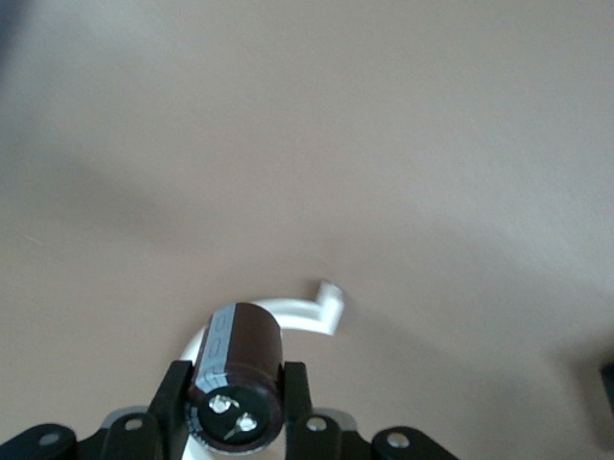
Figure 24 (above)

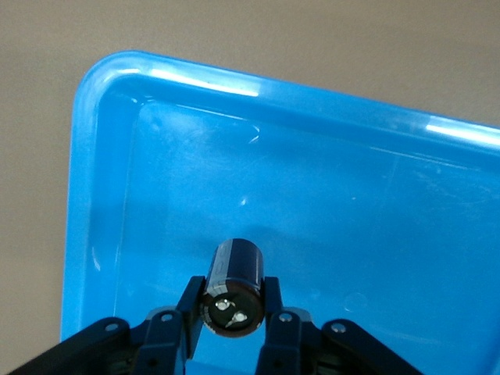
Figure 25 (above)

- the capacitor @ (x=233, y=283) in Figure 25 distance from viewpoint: 5.2 inches
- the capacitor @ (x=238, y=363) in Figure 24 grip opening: 1.0 inches
